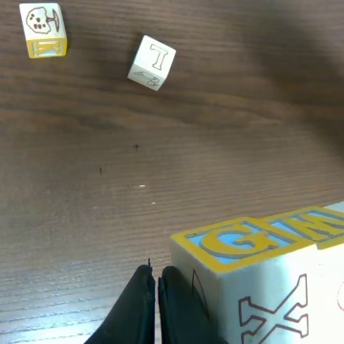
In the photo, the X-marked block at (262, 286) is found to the right of the gripper.
